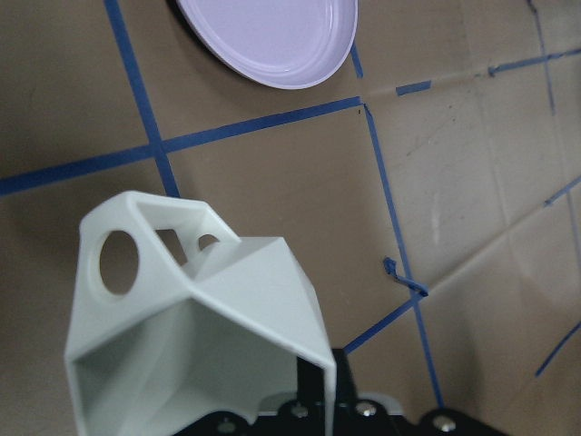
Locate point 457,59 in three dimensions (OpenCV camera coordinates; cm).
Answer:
(18.6, -18.1, 48.1)

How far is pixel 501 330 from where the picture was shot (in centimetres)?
54.1

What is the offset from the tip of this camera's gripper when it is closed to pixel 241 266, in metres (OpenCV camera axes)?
(-0.033, -0.039, 0.005)

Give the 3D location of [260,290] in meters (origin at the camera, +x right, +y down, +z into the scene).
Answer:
(-0.013, 0.027, 0.158)

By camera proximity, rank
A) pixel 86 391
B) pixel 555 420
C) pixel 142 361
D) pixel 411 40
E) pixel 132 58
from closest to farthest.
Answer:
pixel 86 391
pixel 142 361
pixel 132 58
pixel 411 40
pixel 555 420

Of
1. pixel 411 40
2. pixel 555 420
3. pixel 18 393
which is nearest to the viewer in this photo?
pixel 18 393

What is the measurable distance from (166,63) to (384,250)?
261 millimetres

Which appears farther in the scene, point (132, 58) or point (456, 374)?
point (456, 374)

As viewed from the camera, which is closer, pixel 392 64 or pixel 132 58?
pixel 132 58

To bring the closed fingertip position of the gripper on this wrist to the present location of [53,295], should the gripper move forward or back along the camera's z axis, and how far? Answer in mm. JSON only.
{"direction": "forward", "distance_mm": 113}

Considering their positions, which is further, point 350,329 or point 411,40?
point 411,40

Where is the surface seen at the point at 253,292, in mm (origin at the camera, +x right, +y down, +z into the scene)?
(-15, 27, 154)

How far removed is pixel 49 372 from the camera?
0.273m

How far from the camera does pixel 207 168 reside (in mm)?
347

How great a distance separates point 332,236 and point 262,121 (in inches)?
4.85

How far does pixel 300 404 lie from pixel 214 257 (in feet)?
0.282

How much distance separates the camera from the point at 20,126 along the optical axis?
273 mm

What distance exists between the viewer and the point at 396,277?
430 millimetres

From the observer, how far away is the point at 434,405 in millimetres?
469

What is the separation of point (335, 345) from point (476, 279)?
8.36 inches

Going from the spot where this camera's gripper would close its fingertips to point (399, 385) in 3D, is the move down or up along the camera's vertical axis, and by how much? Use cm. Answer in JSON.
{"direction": "down", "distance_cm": 11.7}

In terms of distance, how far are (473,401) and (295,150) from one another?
384 mm

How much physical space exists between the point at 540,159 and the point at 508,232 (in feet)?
0.512

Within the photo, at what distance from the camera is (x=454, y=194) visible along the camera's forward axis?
1.564ft

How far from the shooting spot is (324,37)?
37.9 cm

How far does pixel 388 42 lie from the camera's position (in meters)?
0.423

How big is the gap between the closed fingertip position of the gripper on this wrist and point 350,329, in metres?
0.255
